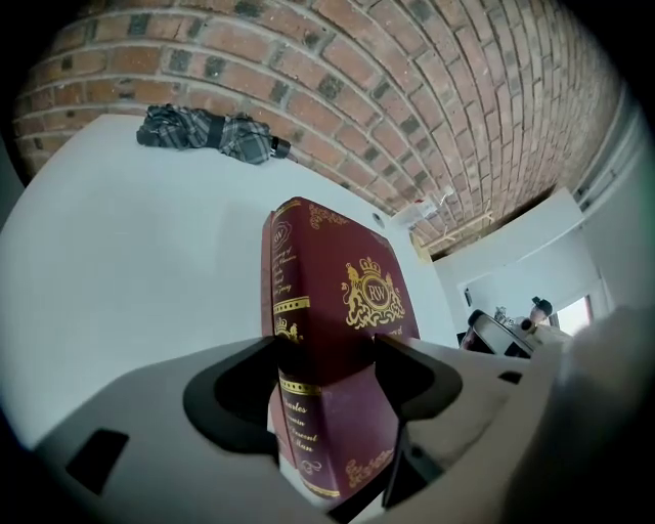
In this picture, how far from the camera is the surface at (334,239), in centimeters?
Roughly 12.8 cm.
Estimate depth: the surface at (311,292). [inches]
4.1 in from the camera.
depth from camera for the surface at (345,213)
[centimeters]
About 34.6 cm.
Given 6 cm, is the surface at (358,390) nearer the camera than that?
no
